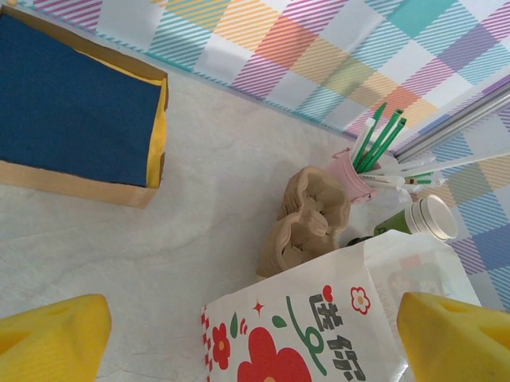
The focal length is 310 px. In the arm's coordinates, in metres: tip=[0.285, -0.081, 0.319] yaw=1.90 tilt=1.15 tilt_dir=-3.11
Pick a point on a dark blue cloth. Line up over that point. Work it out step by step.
Dark blue cloth: pixel (76, 117)
Where the gripper would land: (79, 378)
Offset right in the image ≈ -0.089 m
Offset up in the image ≈ 0.272 m
Image right, in the arm's axes = (cos(yaw), sin(yaw)) = (cos(1.90), sin(1.90)) = (-0.323, 0.946)
Image up, in the arm's axes = (-sin(yaw), cos(yaw)) = (-0.946, -0.323)
Move = offset right · image right + offset up · image up = -0.089 · (-0.323, 0.946) + 0.272 · (-0.946, -0.323) = (-0.229, -0.172) m
New position = tip + move = (0.285, -0.081) + (-0.229, -0.172) = (0.056, -0.253) m
Length of the move = √((-0.229)² + (-0.172)²) = 0.286 m
Lined up already (within 0.02 m)? 0.286 ≥ 0.02, so no
